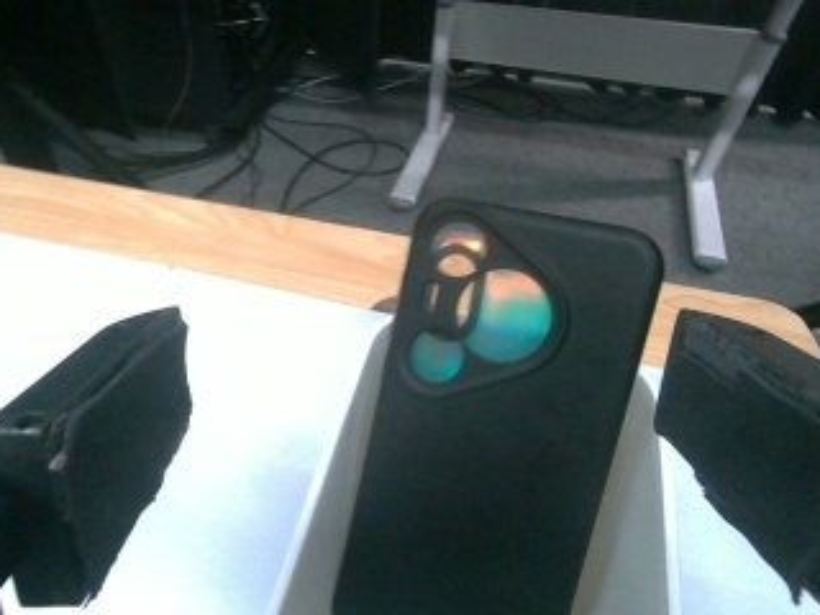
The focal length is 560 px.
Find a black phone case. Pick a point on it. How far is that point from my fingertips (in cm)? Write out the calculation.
Where the fingertips would meet: at (409, 338), depth ≈ 11.2 cm
Black phone case: at (531, 288), depth ≈ 17.4 cm
Forward = object depth - fingertip depth = 17.4 - 11.2 = 6.2 cm
Right of the fingertips ≈ 4.3 cm
Down from the fingertips ≈ -1.2 cm
Total distance = √(forward² + right² + down²) = √(6.2² + 4.3² + (-1.2)²) = 7.6 cm
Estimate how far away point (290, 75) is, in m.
1.958
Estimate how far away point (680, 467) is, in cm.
26.6
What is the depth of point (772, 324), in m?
0.353
